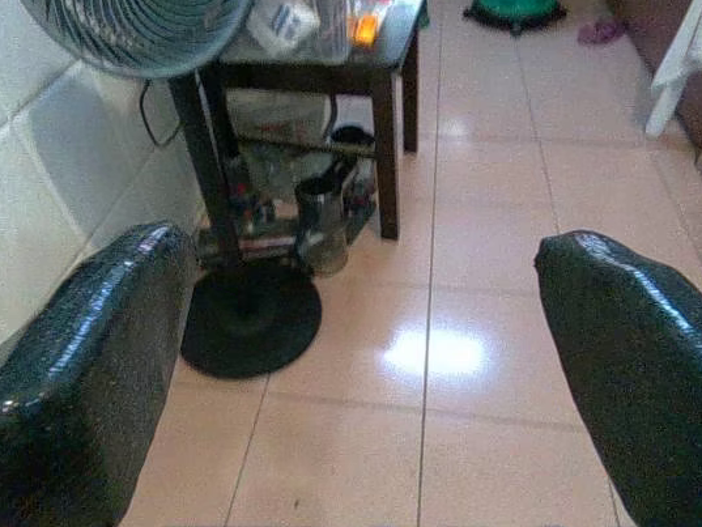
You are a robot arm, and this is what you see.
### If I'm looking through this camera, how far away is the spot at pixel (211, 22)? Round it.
55 cm

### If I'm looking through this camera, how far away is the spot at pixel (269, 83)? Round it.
93 cm

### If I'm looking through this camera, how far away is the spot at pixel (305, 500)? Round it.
81 cm

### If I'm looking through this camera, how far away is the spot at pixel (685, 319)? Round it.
7 cm

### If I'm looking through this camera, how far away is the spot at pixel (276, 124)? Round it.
106 cm

